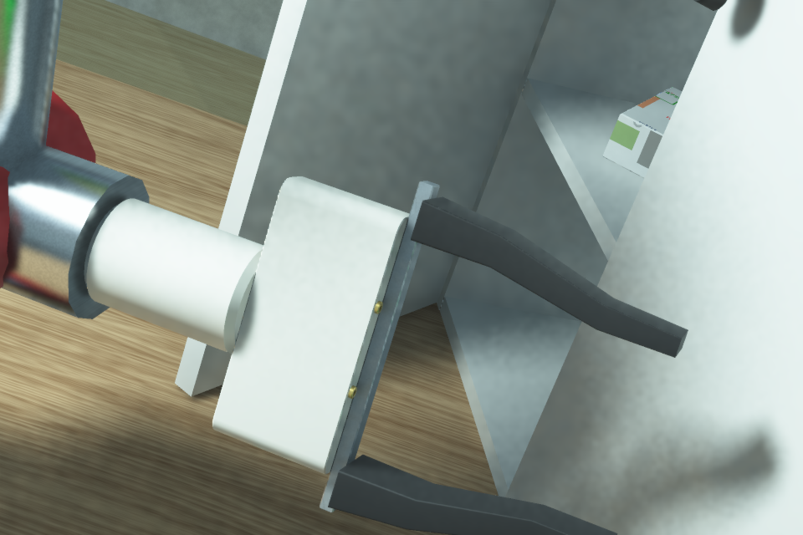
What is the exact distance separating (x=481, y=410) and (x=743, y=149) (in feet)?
1.068

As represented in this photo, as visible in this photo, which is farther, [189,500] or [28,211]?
[189,500]

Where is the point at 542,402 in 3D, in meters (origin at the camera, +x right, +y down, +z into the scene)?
(0.088, 0.085, 0.921)

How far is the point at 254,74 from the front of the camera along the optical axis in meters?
3.562

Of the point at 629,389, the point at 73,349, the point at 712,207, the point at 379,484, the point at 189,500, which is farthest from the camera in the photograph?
the point at 73,349

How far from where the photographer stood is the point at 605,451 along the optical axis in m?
0.687

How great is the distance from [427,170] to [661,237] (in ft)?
0.827

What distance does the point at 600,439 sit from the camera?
69.3 centimetres

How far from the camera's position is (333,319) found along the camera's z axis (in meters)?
0.548

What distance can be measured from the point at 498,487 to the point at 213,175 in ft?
1.167

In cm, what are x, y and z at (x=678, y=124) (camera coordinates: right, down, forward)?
(12.7, -6.6, 67.5)

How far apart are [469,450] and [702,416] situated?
0.283 metres

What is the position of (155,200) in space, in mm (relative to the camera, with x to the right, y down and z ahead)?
(-170, -47, 1015)

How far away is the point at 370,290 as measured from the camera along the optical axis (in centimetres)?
54.2

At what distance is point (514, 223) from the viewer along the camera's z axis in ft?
3.205

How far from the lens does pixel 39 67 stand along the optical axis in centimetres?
55.1

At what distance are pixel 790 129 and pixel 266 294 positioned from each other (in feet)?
0.710

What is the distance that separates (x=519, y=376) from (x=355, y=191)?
180 mm

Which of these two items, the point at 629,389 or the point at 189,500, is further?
the point at 189,500

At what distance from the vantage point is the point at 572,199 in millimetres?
974

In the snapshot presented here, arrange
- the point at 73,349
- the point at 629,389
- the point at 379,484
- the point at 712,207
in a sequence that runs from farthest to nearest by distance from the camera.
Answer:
the point at 73,349, the point at 629,389, the point at 712,207, the point at 379,484

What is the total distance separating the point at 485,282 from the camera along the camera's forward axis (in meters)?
0.998
